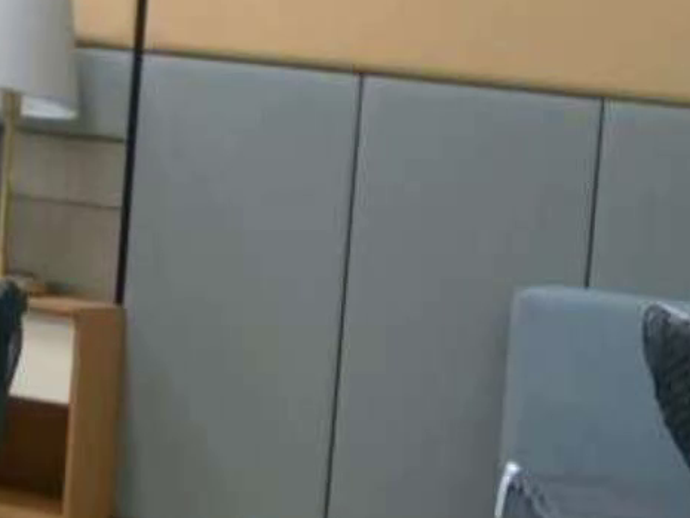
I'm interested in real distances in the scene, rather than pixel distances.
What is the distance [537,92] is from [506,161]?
0.139 metres

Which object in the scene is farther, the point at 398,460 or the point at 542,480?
the point at 398,460

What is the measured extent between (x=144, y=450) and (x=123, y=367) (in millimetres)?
167

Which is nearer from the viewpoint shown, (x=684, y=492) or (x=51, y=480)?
(x=684, y=492)

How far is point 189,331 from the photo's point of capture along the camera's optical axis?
69.70 inches

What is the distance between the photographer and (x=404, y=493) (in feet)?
5.730

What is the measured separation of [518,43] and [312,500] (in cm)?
95.3

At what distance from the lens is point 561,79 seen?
1777 mm

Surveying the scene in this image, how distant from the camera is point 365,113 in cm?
177.9

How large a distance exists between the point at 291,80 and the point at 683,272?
0.975 meters

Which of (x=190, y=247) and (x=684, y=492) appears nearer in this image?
(x=684, y=492)

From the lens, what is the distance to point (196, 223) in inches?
69.91

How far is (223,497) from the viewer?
5.812 feet

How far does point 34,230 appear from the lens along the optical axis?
1770 mm

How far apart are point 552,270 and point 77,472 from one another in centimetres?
114.2

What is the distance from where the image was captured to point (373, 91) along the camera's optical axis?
1782mm

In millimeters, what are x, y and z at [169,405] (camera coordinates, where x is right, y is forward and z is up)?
(-440, 1775, -277)

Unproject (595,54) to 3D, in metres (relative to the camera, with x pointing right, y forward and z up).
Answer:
(0.576, 1.778, 0.352)

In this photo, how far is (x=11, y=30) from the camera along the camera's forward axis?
1.568m

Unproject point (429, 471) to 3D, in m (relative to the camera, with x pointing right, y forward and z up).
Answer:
(0.199, 1.743, -0.384)

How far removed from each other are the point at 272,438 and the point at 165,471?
282 mm
